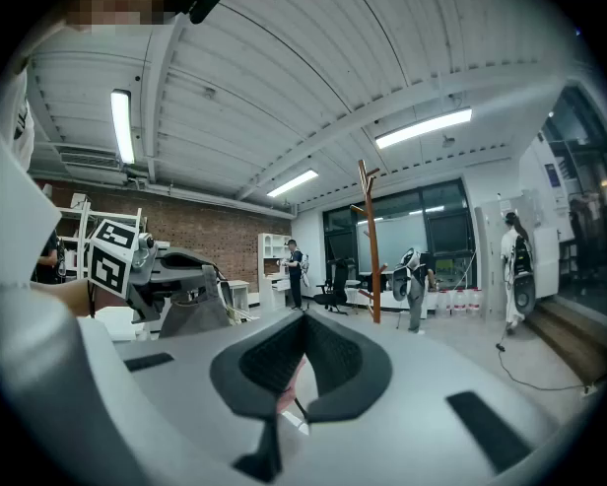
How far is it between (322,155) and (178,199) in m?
2.93

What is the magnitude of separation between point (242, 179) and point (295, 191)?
1231 mm

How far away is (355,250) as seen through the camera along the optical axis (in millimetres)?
3498

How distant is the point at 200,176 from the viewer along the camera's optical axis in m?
2.38

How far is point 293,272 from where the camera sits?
10.366 ft

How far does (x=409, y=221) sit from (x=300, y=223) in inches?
110.78

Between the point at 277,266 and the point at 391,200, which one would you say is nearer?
the point at 391,200

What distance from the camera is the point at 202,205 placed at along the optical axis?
2.82m

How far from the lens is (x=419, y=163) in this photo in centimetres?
215.3

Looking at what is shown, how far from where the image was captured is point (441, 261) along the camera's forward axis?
2.25 meters

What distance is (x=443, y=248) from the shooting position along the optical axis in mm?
2235

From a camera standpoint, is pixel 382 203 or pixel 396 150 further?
pixel 382 203

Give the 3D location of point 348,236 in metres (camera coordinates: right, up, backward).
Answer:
(1.135, 0.172, -3.665)

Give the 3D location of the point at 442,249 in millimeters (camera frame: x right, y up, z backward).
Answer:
(2695, -155, -2247)

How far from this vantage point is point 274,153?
6.688ft

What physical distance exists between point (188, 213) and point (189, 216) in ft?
0.22

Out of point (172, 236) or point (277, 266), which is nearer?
point (172, 236)

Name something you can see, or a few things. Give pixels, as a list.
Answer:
- cap (191, 317)
- coat rack (369, 234)
